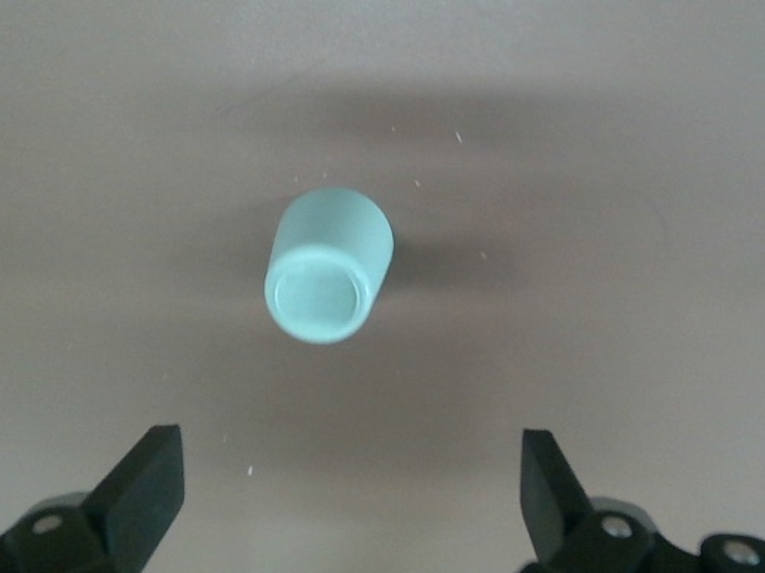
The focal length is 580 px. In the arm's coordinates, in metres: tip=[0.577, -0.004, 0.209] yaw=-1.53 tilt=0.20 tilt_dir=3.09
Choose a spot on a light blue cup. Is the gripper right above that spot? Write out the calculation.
Light blue cup: pixel (330, 254)
Where the gripper would land: (379, 239)
Gap right in the image: about -0.023 m
Gap up in the image: about 0.009 m (measured parallel to the ground, though from here the point appears below the landing spot)
Image right, in the arm's axes = (cos(yaw), sin(yaw)) = (cos(-1.53), sin(-1.53)) = (0.041, -0.999)
Image up, in the arm's axes = (-sin(yaw), cos(yaw)) = (0.999, 0.041)
Move = gap right * image right + gap up * image up = -0.023 * (0.041, -0.999) + 0.009 * (0.999, 0.041) = (0.008, 0.023) m
New position = tip + move = (0.577, -0.004) + (0.008, 0.023) = (0.585, 0.019) m
Length of the move = sqrt(0.008^2 + 0.023^2) = 0.024 m
Lined up (within 0.02 m)? 0.024 >= 0.02, so no
